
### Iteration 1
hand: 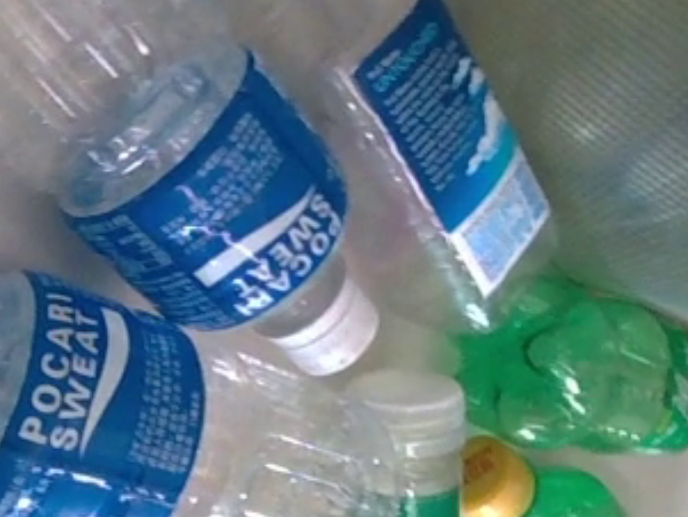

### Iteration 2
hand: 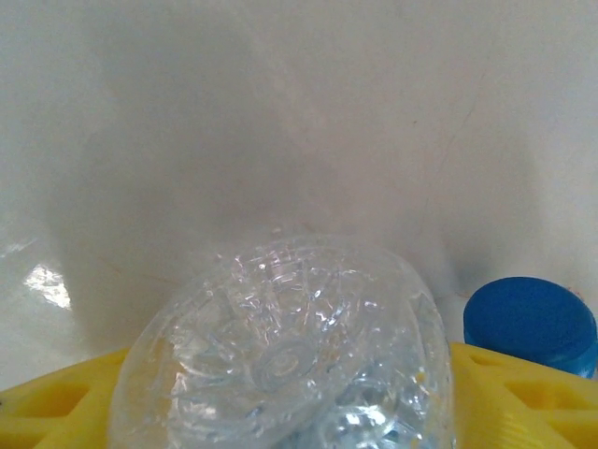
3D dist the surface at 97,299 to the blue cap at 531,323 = 0.109 m.
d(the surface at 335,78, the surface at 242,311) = 0.059 m.
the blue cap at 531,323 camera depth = 0.092 m.
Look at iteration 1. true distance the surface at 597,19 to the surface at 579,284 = 0.106 m.

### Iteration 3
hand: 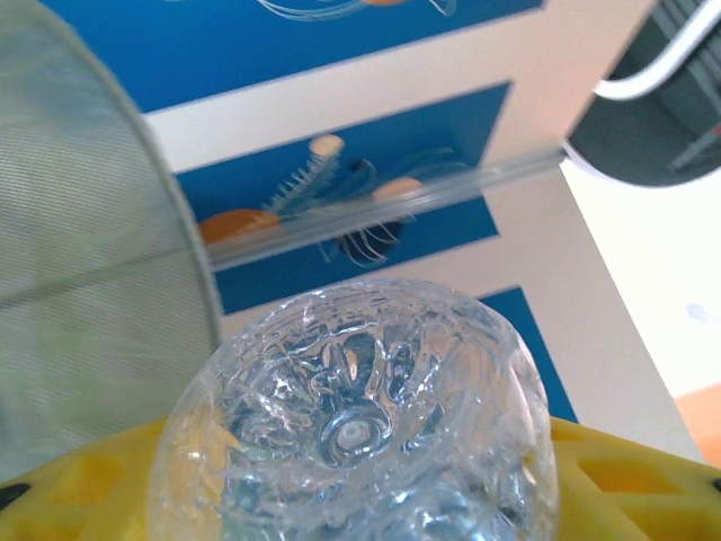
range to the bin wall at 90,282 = 0.353 m.
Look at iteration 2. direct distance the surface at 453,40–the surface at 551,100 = 0.040 m.
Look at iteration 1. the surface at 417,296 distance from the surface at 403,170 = 0.056 m.
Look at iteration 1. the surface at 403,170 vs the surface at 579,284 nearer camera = The surface at 403,170.
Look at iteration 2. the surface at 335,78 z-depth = 0.087 m.
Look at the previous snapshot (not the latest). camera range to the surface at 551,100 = 0.107 m.
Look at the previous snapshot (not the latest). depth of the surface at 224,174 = 0.087 m.
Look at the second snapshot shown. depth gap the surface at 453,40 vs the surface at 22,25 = 0.025 m.
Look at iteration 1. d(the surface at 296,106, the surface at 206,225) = 0.042 m.
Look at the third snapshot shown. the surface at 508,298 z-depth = 0.874 m.
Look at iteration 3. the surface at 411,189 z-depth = 0.913 m.
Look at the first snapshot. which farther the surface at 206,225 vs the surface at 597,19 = The surface at 597,19.
